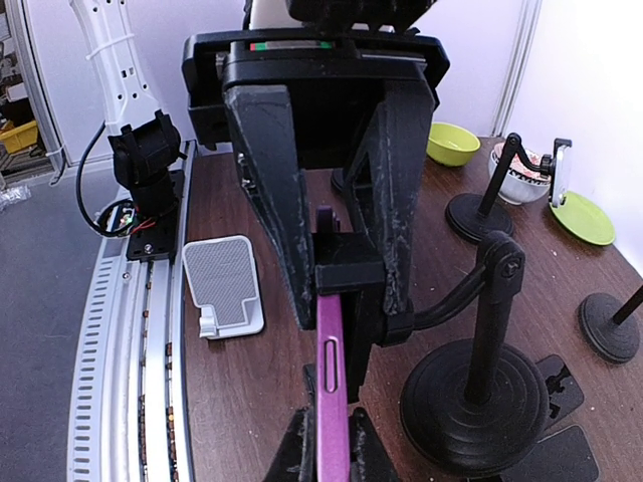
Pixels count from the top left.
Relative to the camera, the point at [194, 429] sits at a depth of 260mm.
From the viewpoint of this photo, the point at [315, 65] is 102mm away.
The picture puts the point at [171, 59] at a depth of 507mm.
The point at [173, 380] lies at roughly 292mm from the camera.
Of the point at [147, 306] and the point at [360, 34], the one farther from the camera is the point at [147, 306].
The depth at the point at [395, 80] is 106mm.
